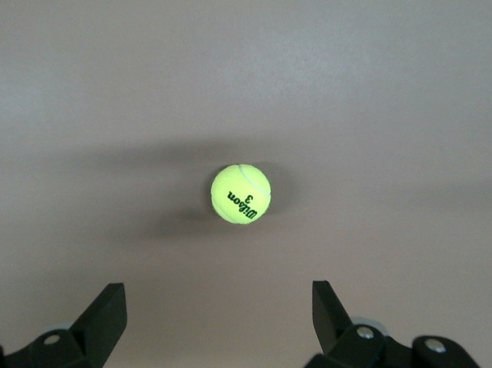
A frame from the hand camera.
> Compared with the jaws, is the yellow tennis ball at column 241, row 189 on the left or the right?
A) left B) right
B)
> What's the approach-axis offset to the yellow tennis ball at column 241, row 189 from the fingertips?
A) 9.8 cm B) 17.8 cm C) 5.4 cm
B)
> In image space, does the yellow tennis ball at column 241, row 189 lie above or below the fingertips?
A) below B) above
B)
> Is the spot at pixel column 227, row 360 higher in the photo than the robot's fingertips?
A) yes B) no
B)
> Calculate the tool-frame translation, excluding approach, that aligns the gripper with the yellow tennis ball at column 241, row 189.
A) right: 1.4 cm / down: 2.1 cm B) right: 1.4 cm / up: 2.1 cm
B)
